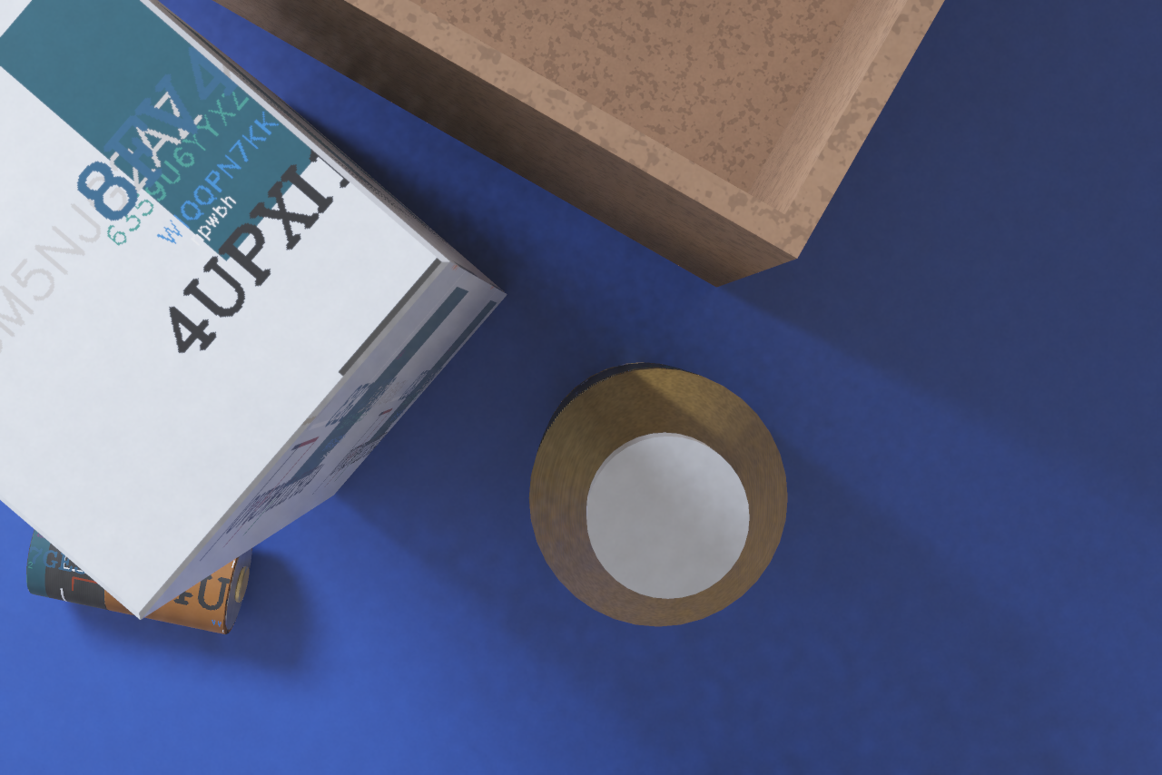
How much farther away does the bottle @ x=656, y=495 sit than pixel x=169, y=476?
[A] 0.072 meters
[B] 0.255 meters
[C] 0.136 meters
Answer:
[A] 0.072 meters
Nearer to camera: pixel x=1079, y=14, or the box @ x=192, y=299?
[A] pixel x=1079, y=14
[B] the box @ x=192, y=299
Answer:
[B] the box @ x=192, y=299
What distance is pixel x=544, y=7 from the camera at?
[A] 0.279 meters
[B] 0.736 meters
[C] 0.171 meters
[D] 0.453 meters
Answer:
[D] 0.453 meters
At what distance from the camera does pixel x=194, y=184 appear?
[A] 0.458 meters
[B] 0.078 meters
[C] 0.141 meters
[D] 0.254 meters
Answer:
[D] 0.254 meters
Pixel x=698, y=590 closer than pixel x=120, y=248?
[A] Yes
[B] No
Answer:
[B] No
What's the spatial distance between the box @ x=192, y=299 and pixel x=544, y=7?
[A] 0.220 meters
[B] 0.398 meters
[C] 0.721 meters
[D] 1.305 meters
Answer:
[A] 0.220 meters
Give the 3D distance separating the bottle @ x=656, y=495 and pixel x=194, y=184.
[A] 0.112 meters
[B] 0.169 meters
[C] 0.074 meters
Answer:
[A] 0.112 meters
